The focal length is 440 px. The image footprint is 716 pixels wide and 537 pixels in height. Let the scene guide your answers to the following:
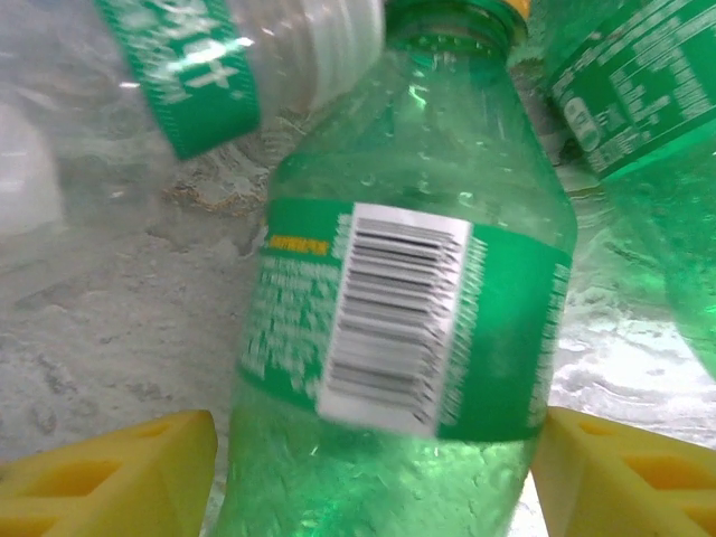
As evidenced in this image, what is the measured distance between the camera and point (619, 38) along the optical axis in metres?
0.10

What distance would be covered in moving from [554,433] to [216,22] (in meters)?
0.09

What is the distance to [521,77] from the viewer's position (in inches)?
5.20

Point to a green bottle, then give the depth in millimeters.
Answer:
(414, 280), 65 millimeters

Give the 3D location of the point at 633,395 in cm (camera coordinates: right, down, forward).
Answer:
(8.8, 4.1, 14.1)

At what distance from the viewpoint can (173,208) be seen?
0.367 ft

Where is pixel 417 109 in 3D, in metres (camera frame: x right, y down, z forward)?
(0.009, -0.028, 0.076)

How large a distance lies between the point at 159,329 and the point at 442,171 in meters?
0.08

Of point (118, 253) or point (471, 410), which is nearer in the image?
point (471, 410)

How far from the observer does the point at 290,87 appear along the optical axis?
0.08m

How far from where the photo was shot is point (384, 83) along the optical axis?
0.08m

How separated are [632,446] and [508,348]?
0.086 feet

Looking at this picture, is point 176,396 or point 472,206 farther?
point 176,396

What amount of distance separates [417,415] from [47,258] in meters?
0.10

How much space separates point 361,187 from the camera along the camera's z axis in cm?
6.9

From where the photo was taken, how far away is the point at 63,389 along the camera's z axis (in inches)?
4.20

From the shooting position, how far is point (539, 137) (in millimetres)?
134
